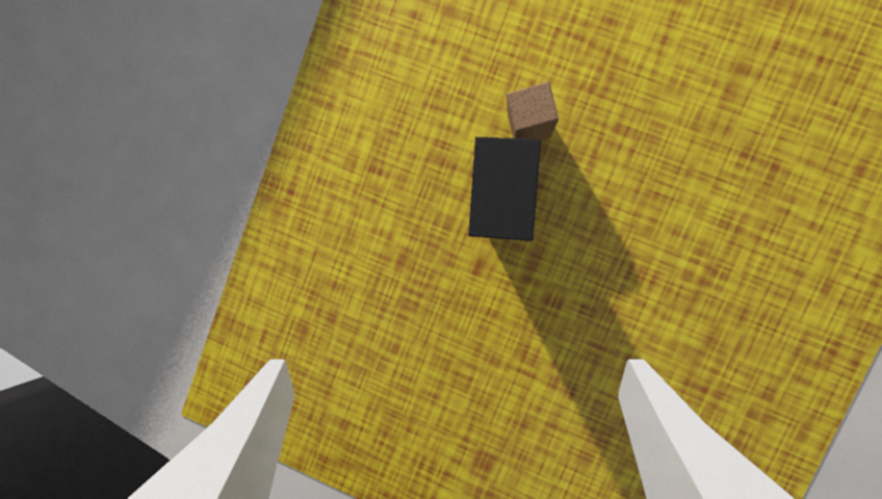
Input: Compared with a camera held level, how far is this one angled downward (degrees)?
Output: 81 deg
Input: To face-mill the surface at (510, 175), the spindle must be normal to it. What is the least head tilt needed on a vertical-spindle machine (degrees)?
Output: 0 deg
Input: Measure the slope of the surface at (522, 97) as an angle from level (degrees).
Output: 1 deg
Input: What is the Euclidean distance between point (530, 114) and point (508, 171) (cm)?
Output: 6.8 cm
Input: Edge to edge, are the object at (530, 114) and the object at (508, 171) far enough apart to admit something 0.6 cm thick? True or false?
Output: true
